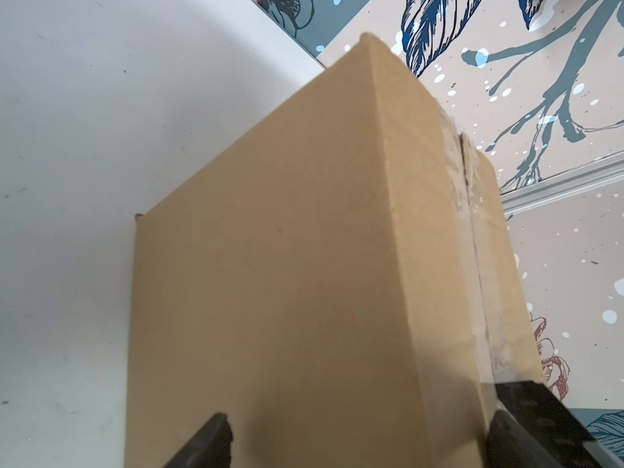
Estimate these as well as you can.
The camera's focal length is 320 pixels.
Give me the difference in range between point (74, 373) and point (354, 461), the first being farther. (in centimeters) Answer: 8.7
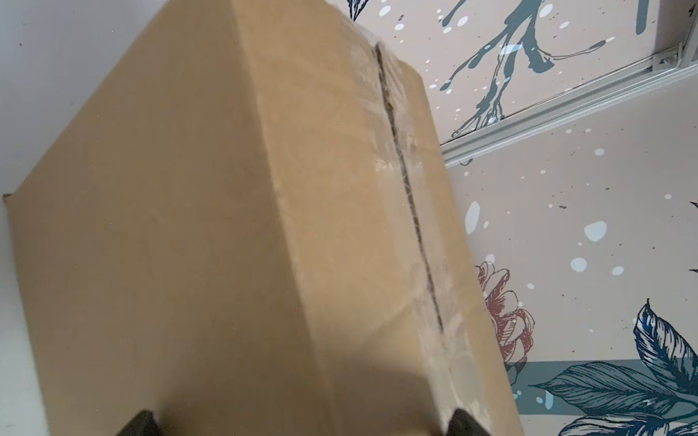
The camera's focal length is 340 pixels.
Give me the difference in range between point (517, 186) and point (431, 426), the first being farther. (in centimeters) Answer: 66.8
